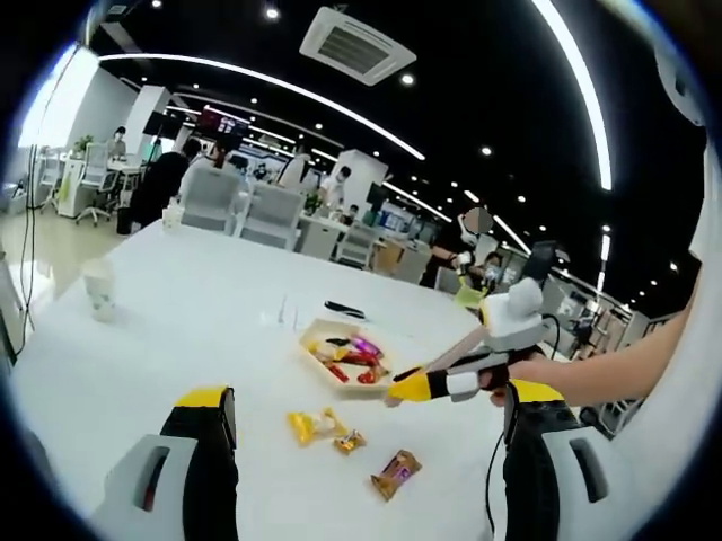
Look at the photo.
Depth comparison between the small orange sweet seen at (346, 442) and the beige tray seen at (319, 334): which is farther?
the beige tray
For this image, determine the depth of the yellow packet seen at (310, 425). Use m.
roughly 0.249 metres
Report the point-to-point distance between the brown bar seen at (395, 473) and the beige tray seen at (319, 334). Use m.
roughly 0.322 metres
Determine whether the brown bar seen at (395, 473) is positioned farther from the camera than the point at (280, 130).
no
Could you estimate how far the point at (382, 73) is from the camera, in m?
roughly 1.737 metres
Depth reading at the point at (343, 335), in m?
roughly 0.513 metres
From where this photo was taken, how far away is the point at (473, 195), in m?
roughly 4.798 metres
